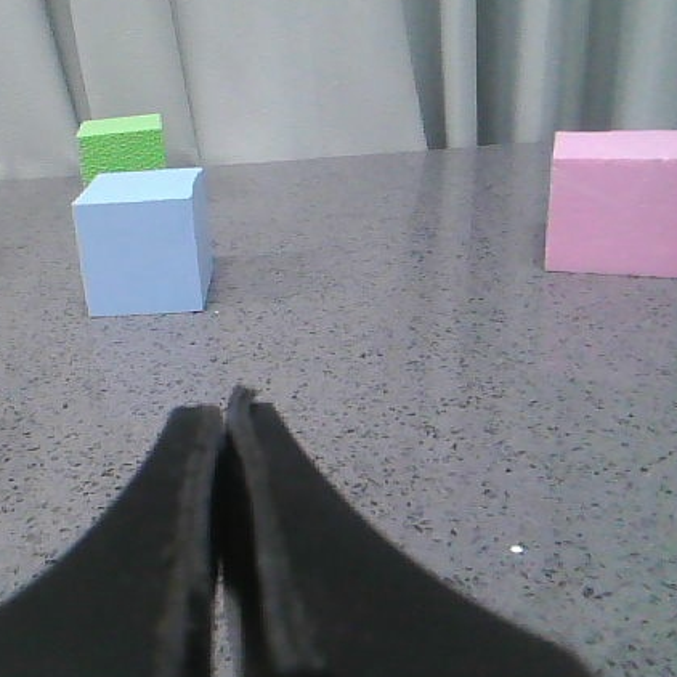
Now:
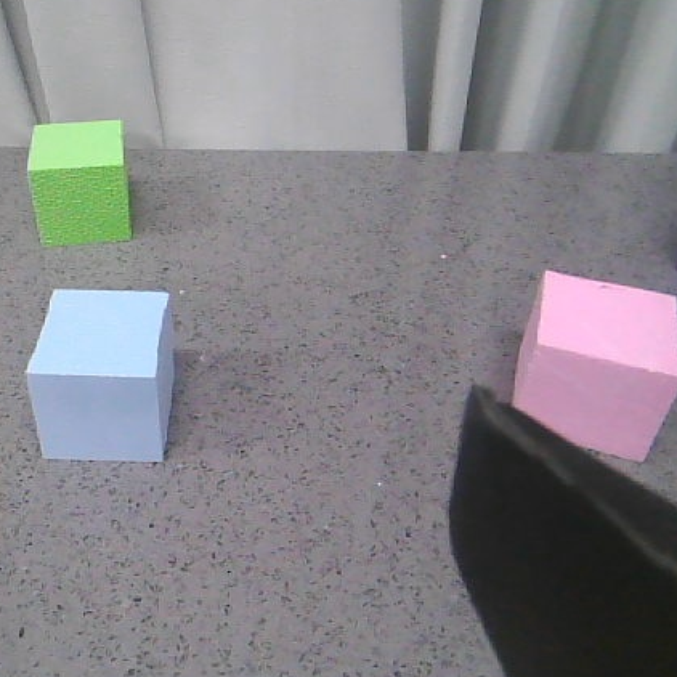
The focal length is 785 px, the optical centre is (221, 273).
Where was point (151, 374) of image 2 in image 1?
[186, 197]
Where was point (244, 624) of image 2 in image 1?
[286, 387]
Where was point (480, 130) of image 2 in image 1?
[495, 135]
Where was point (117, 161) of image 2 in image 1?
[156, 128]
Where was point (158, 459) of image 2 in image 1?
[198, 309]
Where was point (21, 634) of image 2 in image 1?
[65, 406]
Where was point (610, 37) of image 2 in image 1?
[601, 37]
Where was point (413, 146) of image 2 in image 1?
[432, 146]
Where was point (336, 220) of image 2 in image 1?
[363, 186]
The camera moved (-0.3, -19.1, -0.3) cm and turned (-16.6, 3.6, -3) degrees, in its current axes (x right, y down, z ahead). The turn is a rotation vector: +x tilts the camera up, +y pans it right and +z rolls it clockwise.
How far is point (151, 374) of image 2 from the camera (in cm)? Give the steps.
Match in image 1: (186, 197)
Lens distortion: small
Corrected for the turn = (186, 197) rotated by (16.6, -3.6, 3) degrees = (142, -51)
Disparity in y = -51 − 374 = -425 px
Pixels from centre = -51 − 273 = -324 px
Depth = (focal length × move down − pixels from centre × move ahead) / disparity = (785 × (-19.1) − (-324) × (-0.3)) / (-425) = (-14993.5 − 97.2) / (-425) = -15090.7 / (-425) = 35.5 cm
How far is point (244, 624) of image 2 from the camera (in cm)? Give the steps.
Match in image 1: (286, 387)
Lens distortion: small
Corrected for the turn = (286, 387) rotated by (16.6, -3.6, 3) degrees = (236, 160)
Disparity in y = 160 − 624 = -464 px
Pixels from centre = 160 − 273 = -113 px
Depth = (focal length × move down − pixels from centre × move ahead) / disparity = (785 × (-19.1) − (-113) × (-0.3)) / (-464) = (-14993.5 − 33.9) / (-464) = -15027.4 / (-464) = 32.4 cm
